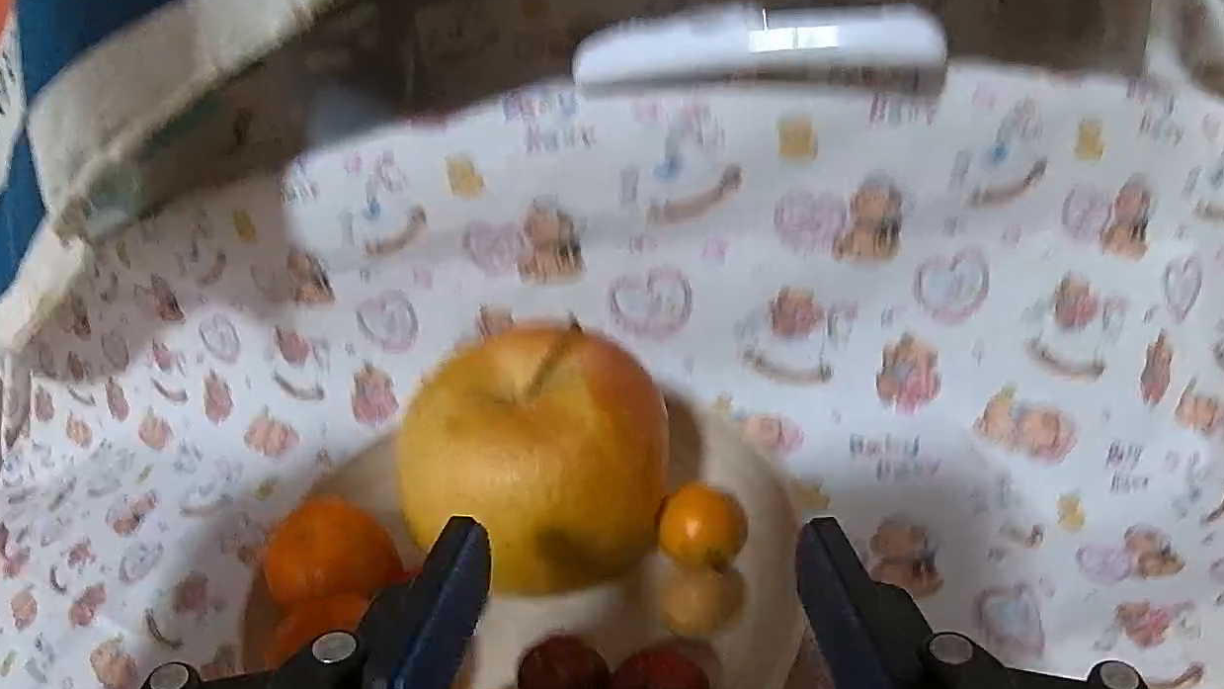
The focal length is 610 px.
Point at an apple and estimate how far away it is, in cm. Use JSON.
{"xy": [536, 432], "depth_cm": 15.6}
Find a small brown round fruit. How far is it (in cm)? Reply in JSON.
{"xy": [564, 681], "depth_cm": 14.6}
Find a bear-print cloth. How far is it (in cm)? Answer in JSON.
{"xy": [998, 311], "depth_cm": 23.3}
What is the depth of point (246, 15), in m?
0.18
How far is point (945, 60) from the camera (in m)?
0.17
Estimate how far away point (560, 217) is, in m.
0.24
